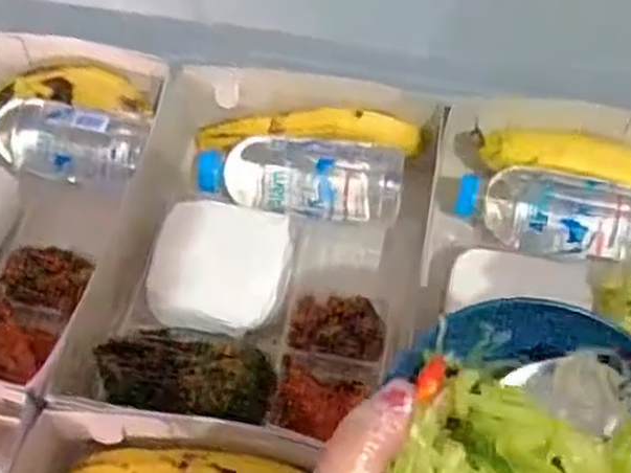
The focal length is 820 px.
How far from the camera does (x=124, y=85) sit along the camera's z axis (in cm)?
64.2

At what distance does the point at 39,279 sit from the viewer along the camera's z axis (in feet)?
1.883

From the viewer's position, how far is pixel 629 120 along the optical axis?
0.599 metres

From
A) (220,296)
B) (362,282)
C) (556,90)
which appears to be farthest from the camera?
(556,90)

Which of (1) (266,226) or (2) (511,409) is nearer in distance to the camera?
(2) (511,409)

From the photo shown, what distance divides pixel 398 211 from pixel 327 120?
0.284 ft

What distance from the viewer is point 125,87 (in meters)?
0.642

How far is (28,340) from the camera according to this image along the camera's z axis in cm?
55.7

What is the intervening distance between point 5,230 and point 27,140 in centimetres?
7.8

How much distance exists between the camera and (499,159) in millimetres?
592

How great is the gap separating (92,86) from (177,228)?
15.7 centimetres

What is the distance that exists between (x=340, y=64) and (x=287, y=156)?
276 millimetres

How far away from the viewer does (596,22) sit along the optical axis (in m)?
0.779

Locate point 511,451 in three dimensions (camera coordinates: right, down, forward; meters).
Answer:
(0.075, 0.082, 0.315)

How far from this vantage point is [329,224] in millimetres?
606

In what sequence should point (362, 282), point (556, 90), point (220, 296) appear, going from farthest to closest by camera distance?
1. point (556, 90)
2. point (362, 282)
3. point (220, 296)

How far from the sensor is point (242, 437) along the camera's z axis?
0.479 metres

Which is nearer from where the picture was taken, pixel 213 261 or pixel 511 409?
pixel 511 409

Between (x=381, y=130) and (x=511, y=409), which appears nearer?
(x=511, y=409)

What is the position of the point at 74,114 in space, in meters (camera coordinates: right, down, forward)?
(-0.177, -0.090, 0.611)

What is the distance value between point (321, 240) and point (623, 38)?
1.246ft

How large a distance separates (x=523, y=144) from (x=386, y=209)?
109 millimetres

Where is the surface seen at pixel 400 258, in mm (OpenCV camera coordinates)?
(63, 17, 608)
